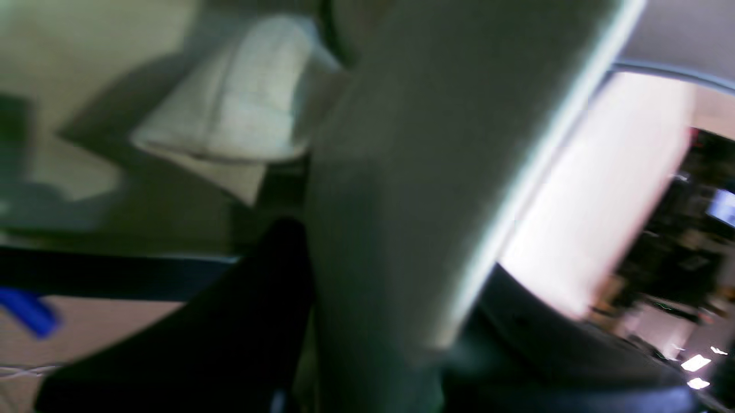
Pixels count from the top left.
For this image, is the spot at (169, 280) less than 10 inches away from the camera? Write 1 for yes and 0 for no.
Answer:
1
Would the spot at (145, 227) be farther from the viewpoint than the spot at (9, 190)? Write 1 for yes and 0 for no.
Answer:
1
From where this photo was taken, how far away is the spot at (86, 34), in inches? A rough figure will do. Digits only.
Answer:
5
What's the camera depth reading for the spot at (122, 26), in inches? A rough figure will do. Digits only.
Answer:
5
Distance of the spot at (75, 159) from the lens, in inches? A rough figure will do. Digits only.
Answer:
5
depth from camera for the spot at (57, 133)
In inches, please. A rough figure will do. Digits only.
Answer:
5
